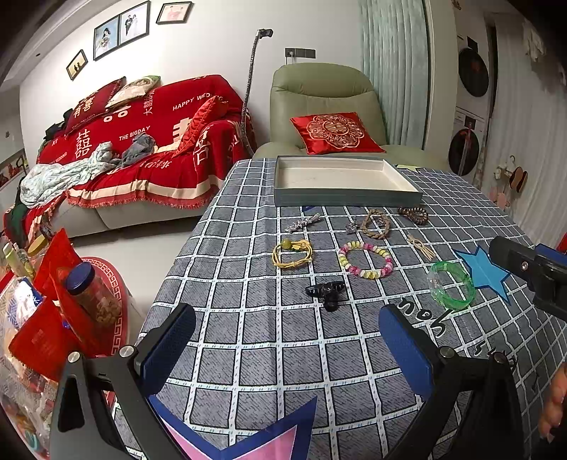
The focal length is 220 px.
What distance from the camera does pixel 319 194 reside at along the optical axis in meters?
0.363

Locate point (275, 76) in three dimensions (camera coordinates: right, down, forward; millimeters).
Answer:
(-67, -1092, 1143)

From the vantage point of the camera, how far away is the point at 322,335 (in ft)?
0.626

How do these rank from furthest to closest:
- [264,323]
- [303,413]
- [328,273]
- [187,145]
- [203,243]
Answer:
1. [187,145]
2. [203,243]
3. [328,273]
4. [264,323]
5. [303,413]

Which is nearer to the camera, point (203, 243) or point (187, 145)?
point (203, 243)

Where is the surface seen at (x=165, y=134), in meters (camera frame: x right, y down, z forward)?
(-0.884, -0.793, 1.288)

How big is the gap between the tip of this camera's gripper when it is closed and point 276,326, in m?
0.085

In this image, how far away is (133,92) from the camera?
3.499 feet

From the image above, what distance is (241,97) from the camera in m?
1.487

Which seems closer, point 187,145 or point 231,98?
point 187,145

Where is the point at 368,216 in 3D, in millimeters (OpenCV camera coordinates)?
(132, -41, 332)

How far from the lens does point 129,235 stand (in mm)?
1252

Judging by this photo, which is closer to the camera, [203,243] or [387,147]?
[203,243]

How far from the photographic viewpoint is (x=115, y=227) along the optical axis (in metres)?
1.088

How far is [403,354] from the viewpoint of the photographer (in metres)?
0.075

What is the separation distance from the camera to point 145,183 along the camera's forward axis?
0.938 meters

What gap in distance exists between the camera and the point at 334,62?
136.7 centimetres

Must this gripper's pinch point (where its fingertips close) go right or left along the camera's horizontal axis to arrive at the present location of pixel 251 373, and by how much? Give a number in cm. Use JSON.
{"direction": "left", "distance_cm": 3.0}

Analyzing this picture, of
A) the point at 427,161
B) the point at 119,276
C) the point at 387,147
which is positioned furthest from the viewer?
the point at 387,147

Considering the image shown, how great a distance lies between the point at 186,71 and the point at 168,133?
631mm

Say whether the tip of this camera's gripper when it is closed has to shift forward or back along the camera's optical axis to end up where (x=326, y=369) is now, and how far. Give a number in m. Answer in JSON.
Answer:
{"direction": "forward", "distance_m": 0.032}

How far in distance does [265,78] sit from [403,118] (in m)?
1.119

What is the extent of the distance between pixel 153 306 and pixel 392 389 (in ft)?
0.843

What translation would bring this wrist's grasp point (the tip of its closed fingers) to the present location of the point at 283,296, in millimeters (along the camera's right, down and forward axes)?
(-2, 24, 100)

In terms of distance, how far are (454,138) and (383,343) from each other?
202.8 cm

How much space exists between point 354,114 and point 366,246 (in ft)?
3.952

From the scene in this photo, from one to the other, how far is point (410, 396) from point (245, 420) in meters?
0.139
